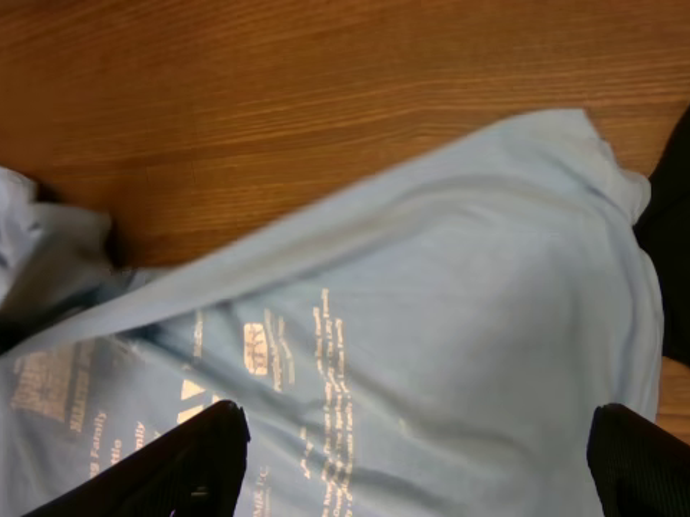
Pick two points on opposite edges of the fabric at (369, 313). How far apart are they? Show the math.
Real size ~ 45.3 cm
Edge pixels: (76, 313), (660, 313)
Apparent size = 660 - 76 = 584 px
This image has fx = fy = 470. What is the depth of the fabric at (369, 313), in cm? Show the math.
Distance = focal length * real size / apparent size = 470 * 45.3 / 584 = 36.5 cm
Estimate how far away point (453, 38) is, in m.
0.356
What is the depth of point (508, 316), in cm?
32.5
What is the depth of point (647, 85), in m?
0.324
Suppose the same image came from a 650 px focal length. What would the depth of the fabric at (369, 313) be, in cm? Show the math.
Distance = focal length * real size / apparent size = 650 * 45.3 / 584 = 50.4 cm
